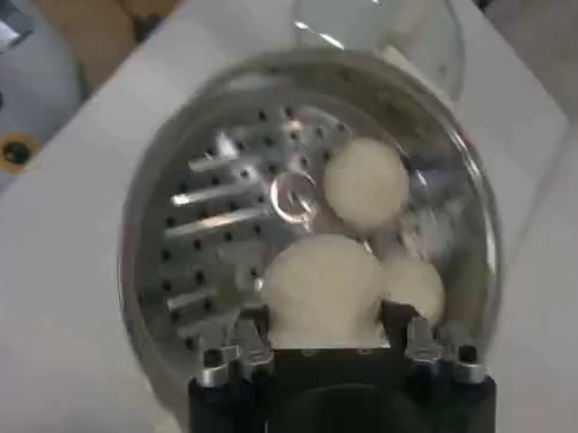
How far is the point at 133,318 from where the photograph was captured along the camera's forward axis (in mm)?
219

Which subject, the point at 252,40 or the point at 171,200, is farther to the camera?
the point at 252,40

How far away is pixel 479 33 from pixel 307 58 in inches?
20.45

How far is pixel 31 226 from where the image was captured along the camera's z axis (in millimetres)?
394

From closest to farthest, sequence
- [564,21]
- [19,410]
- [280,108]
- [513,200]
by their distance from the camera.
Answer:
[280,108]
[19,410]
[513,200]
[564,21]

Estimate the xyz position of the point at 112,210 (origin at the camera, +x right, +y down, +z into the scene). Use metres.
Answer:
(-0.189, -0.007, 0.420)

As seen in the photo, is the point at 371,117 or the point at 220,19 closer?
the point at 371,117

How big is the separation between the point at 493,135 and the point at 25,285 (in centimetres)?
67.8

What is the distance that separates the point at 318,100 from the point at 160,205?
16.3 cm

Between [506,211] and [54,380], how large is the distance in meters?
0.659

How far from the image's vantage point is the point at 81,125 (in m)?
0.420

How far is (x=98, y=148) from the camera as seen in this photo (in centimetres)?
42.2

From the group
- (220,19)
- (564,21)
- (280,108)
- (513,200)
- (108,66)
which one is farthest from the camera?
(108,66)

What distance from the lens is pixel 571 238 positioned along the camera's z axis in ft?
1.782

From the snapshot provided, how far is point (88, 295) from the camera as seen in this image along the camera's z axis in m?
0.404

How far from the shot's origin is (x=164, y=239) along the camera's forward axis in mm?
292

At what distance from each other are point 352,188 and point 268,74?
0.355 feet

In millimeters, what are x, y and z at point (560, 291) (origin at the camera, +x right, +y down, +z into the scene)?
(375, 103, 504)

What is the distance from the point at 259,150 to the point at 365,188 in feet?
0.309

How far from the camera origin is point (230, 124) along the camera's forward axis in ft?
1.036

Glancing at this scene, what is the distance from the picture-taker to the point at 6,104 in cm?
83.0

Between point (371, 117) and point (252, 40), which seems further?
point (252, 40)

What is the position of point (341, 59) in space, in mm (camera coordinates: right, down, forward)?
(39, -114, 278)
